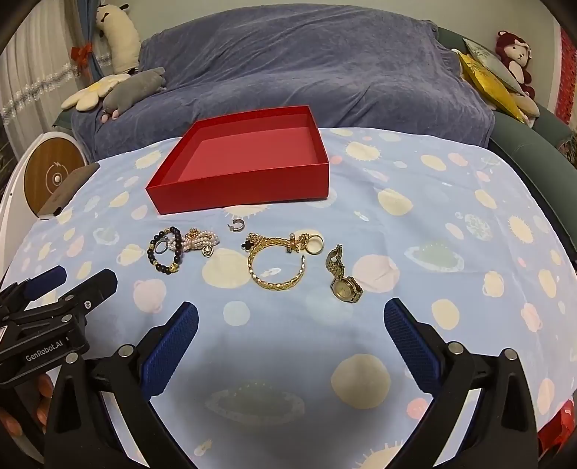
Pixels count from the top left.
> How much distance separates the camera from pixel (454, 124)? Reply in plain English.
In this image, the depth of pixel (454, 124) is roughly 71.7 centimeters.
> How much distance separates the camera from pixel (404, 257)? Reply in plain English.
In this image, the depth of pixel (404, 257) is roughly 22.1 centimeters.
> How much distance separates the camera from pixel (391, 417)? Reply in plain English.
In this image, the depth of pixel (391, 417) is roughly 12.0 centimeters.
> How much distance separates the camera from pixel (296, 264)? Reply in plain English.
In this image, the depth of pixel (296, 264) is roughly 22.8 centimeters.
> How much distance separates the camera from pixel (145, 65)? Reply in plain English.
In this image, the depth of pixel (145, 65) is roughly 104.8 centimeters.
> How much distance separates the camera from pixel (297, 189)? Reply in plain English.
In this image, the depth of pixel (297, 189) is roughly 27.2 centimeters.
